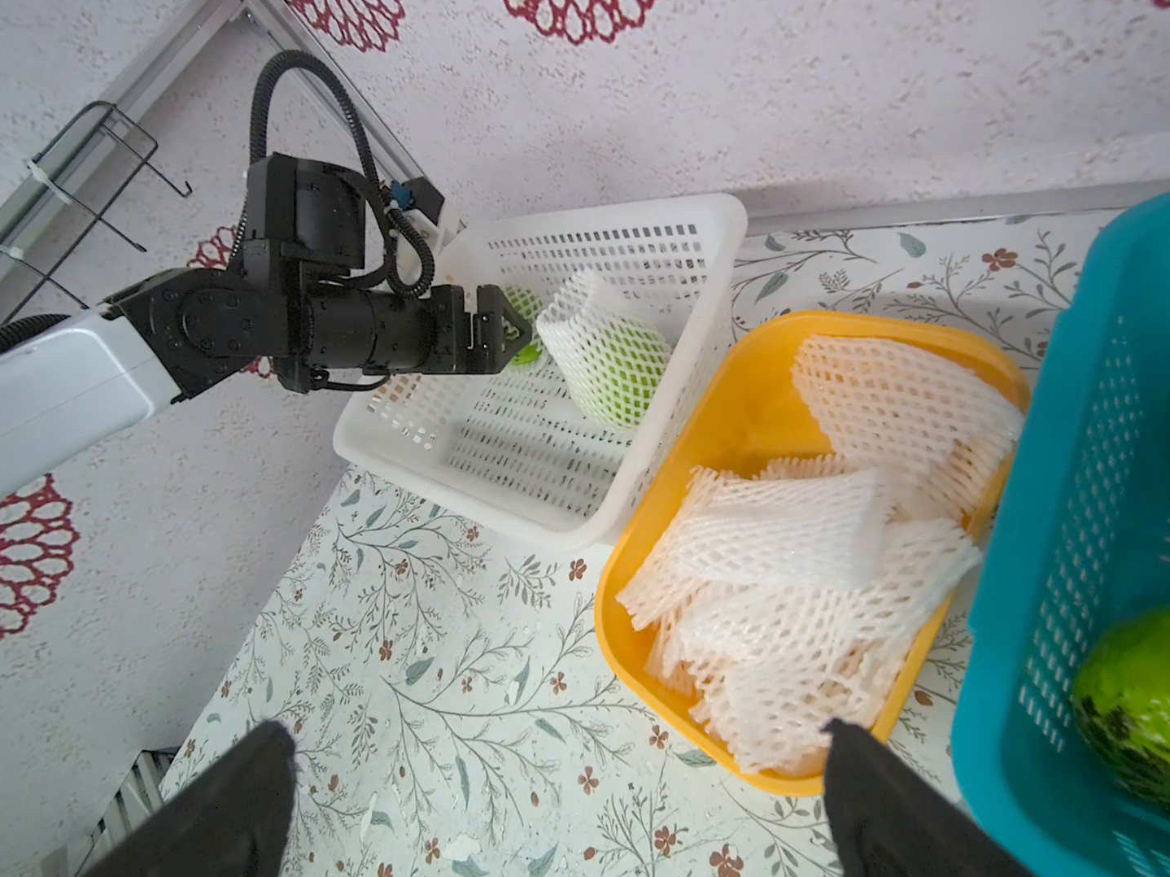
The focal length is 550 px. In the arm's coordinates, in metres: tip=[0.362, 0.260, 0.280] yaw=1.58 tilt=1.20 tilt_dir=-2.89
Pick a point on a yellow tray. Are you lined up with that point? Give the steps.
Yellow tray: at (748, 425)
Where the gripper would land if it went straight down: (849, 859)
Error right in the image ≈ 0.009 m (as if seen from straight overhead; perspective puts the point's pixel left of the landing spot)
Error up in the image ≈ 0.237 m
Image right, in the arm's axes = (cos(yaw), sin(yaw)) = (cos(1.58), sin(1.58)) = (-0.009, 1.000)
Image up, in the arm's axes = (-sin(yaw), cos(yaw)) = (-1.000, -0.009)
Move = error right × image right + error up × image up = 0.009 × (-0.009, 1.000) + 0.237 × (-1.000, -0.009) = (-0.237, 0.007) m
Target = tip + move = (0.362, 0.260) + (-0.237, 0.007) = (0.125, 0.267) m
Length of the move = √((-0.237)² + 0.007²) = 0.237 m
Lined up (within 0.02 m)? 0.237 ≥ 0.02, so no
